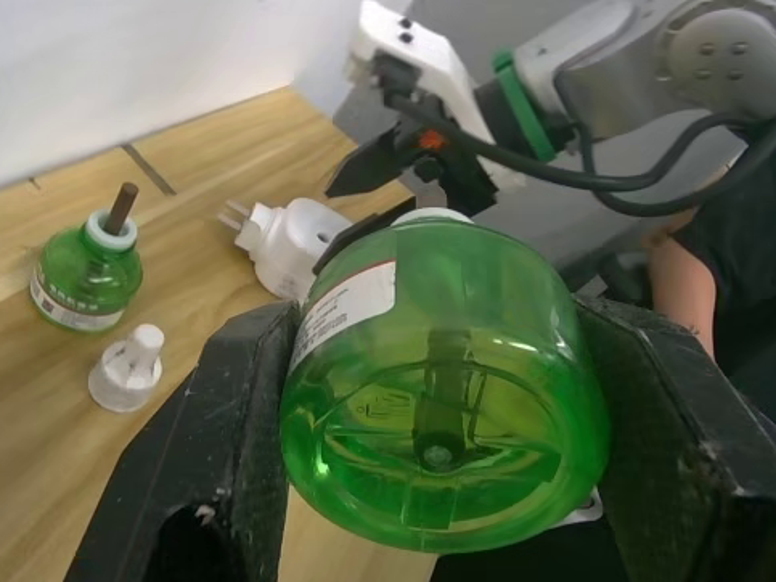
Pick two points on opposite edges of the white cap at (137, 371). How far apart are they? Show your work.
Real size ≈ 2.6 cm
Edges: (104, 350), (156, 383)
Size in pixels = sqrt((156 - 104)^2 + (383 - 350)^2) = 62 px
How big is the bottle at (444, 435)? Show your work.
Real size ≈ 4.8 cm
Edges: (383, 230), (479, 549)
Size in pixels = sqrt((479 - 383)^2 + (549 - 230)^2) = 333 px
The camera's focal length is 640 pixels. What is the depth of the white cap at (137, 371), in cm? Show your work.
Distance from the camera = focal length * real size / size in pixels = 640 * 2.6 / 62 = 26.8 cm
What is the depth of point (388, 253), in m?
0.091
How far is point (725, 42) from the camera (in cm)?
25.6
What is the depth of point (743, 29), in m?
0.250
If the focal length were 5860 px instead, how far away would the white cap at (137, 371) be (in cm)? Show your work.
Distance from the camera = focal length * real size / size in pixels = 5860 * 2.6 / 62 = 245.7 cm
